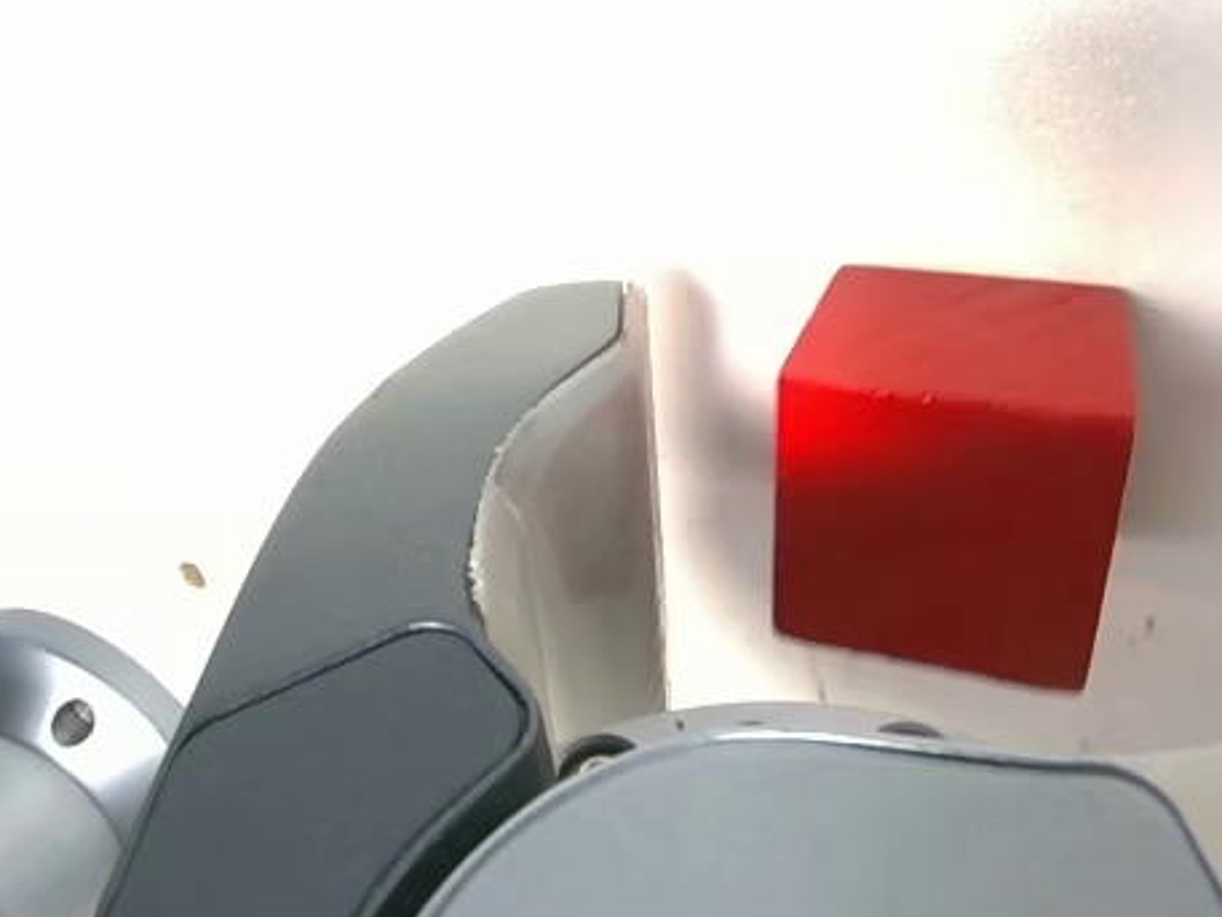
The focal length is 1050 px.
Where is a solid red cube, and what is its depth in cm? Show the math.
Position in the image: (955, 410)
Edge pixels: (778, 462), (1122, 491)
Size in pixels = √((1122 - 778)² + (491 - 462)²) = 345 px
Real size ≈ 3.8 cm
Distance = focal length × real size / size in pixels = 1050 × 3.8 / 345 = 11.6 cm
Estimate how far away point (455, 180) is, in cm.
17.6
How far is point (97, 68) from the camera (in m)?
0.194
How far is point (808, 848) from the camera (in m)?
0.055
